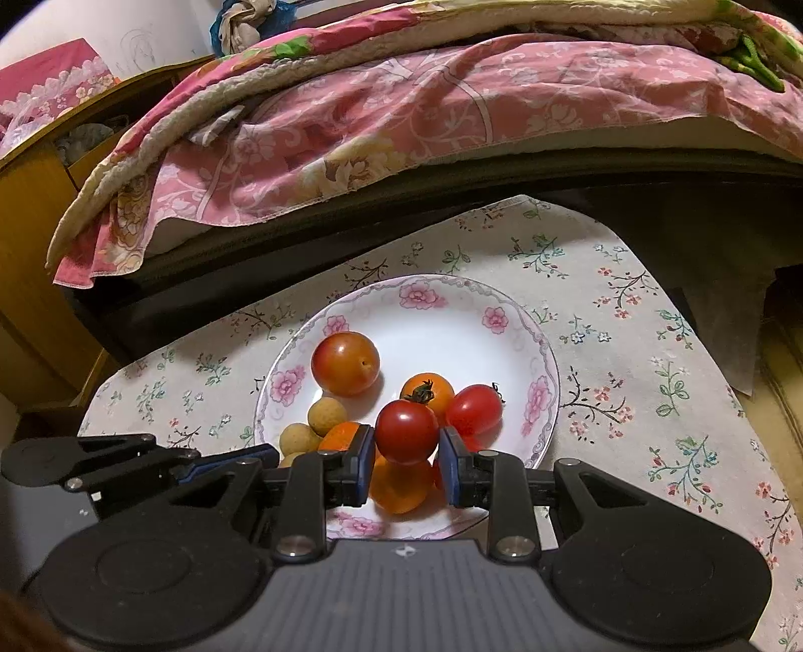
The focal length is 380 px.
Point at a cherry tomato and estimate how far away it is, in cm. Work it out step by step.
Location: (405, 431)
Endpoints: (406, 400), (406, 464)
Span in pixels = 464 - 400 = 64 px
Real span ≈ 2.5 cm
Depth = focal length × real span / span in pixels = 380 × 2.5 / 64 = 14.8 cm
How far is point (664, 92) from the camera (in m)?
0.205
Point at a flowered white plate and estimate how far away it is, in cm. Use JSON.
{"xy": [458, 329], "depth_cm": 25.0}
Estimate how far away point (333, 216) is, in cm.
29.9
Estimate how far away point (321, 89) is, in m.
0.243
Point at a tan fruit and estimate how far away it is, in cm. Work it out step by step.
Location: (327, 413)
Endpoints: (309, 426), (341, 403)
Span in pixels = √((341 - 309)² + (426 - 403)²) = 39 px
Real span ≈ 2.3 cm
Depth = focal length × real span / span in pixels = 380 × 2.3 / 39 = 22.4 cm
